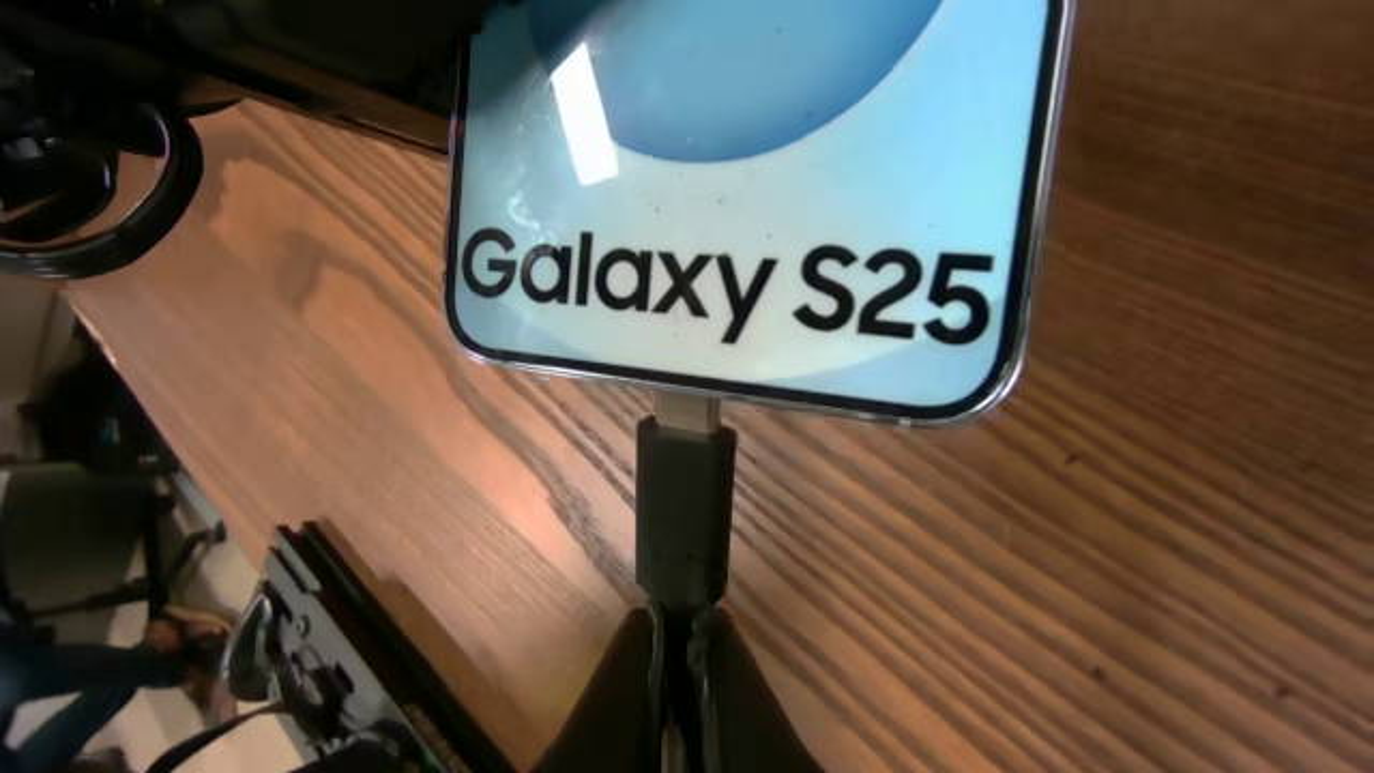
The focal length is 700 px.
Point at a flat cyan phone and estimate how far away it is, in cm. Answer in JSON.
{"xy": [752, 196], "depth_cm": 7.6}
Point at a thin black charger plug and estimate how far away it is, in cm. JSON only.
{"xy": [688, 512], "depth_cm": 8.7}
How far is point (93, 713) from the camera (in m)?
1.578
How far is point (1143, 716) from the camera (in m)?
0.164
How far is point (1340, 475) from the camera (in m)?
0.147
